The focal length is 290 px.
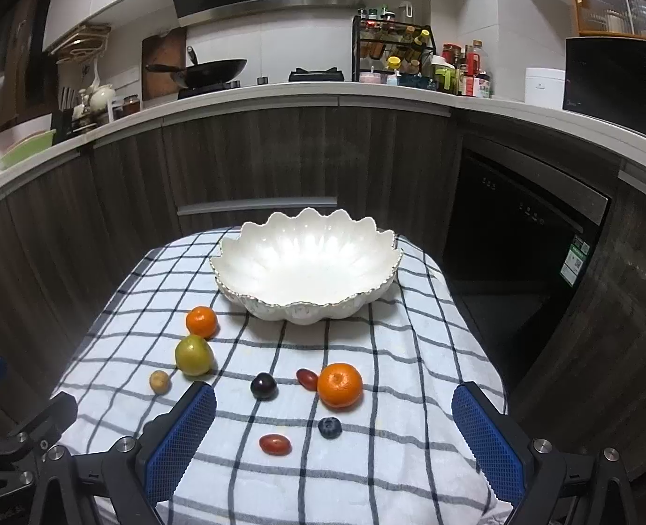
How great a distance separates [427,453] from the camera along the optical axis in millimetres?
204

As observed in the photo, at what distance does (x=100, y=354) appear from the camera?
0.320 metres

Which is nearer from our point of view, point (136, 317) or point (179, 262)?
point (136, 317)

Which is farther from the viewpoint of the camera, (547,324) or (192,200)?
(192,200)

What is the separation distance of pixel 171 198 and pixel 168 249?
46.5cm

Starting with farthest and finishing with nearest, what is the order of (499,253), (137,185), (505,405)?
(137,185), (499,253), (505,405)

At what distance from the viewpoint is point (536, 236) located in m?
0.480

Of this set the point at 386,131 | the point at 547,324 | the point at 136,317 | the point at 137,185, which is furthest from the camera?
the point at 137,185

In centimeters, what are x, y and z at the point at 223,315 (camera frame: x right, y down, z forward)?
(-14.7, 7.5, 40.1)

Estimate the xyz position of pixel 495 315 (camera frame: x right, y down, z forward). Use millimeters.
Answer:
(455, 129, 660)

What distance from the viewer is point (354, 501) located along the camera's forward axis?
18.1cm

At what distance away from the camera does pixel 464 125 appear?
2.526ft

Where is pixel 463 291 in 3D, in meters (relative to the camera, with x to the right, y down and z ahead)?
(0.456, 0.084, 0.864)

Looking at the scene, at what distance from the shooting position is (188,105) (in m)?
0.744

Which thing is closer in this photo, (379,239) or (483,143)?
(379,239)

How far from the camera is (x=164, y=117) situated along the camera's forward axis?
0.774m

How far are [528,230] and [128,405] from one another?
76.1cm

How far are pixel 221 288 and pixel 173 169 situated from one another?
0.741 meters

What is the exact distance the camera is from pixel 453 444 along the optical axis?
205 millimetres

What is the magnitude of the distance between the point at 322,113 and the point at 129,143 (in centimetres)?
68.0

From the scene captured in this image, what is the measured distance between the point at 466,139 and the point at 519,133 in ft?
0.920

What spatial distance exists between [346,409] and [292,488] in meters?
0.101

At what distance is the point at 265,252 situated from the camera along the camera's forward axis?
51.3 centimetres
